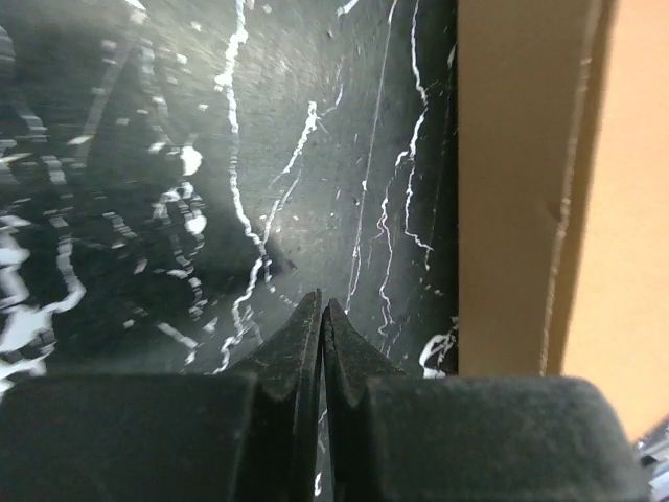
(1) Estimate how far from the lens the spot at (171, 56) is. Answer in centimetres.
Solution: Roughly 12.3 cm.
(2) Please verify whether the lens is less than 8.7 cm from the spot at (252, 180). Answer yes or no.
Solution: No.
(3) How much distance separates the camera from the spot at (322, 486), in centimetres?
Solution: Roughly 22.4 cm.
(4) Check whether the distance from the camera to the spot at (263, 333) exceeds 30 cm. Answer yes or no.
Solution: No.
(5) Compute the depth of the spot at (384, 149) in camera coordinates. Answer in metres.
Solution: Roughly 0.168 m.
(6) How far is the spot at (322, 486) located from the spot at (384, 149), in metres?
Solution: Roughly 0.182 m.
